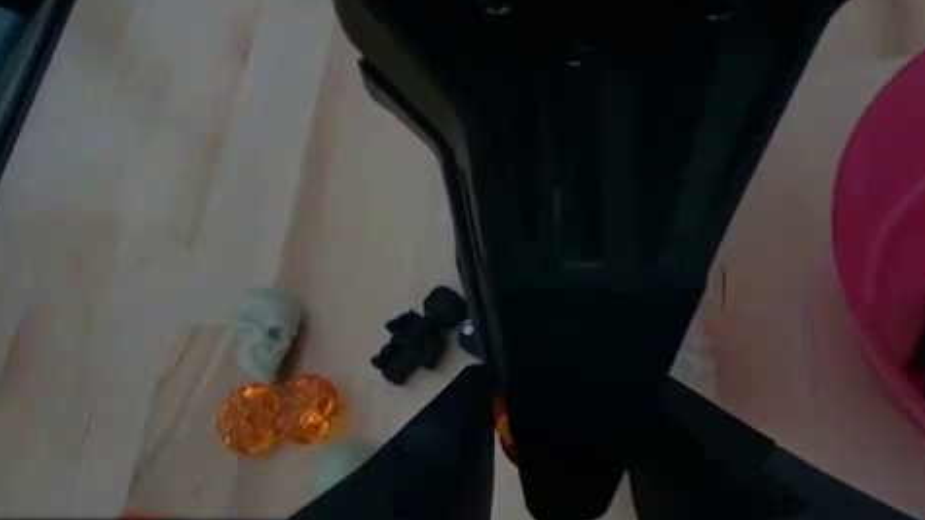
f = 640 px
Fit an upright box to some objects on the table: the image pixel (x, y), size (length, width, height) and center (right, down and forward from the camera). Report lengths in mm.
white skull: [267, 324]; [31, 18, 17]; [-67, 27, 226] mm

